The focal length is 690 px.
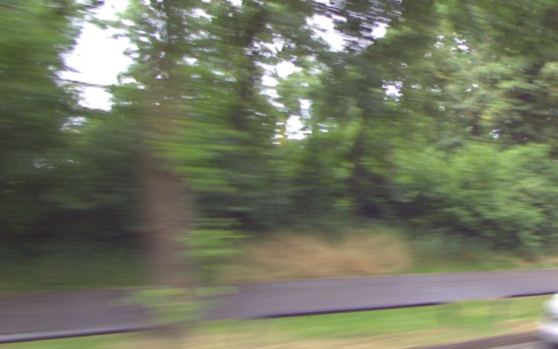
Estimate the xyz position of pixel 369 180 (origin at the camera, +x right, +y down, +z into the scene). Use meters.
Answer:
(2.53, 0.16, 18.67)

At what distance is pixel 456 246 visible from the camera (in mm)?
16995

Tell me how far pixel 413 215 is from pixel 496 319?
10082 millimetres

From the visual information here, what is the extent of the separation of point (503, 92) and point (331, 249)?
12199mm

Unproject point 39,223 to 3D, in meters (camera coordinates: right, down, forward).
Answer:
(-4.36, 0.90, 13.16)

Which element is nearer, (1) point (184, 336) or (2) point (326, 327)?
(1) point (184, 336)

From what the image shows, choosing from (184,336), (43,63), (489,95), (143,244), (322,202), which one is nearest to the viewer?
(184,336)

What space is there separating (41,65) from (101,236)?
3.89 m

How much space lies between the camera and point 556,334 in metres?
6.53

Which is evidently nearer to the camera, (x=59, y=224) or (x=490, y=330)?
(x=490, y=330)

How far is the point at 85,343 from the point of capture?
22.2 feet

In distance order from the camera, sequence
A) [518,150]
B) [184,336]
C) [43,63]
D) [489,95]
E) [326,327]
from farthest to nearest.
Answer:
[489,95] > [518,150] > [43,63] > [326,327] > [184,336]

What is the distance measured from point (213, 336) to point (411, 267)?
9.17 m

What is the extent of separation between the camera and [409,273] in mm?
14808

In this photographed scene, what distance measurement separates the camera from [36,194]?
41.7 feet

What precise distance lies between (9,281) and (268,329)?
5.16 meters

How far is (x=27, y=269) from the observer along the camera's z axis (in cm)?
1136

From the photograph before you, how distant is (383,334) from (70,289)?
18.4 ft

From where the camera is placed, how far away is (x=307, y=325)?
8245mm

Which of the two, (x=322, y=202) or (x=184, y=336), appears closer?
(x=184, y=336)

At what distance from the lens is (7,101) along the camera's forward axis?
11.5 m

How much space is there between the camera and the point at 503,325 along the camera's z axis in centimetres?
857

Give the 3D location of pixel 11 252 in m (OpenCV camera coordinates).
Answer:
(-4.22, 1.23, 11.46)
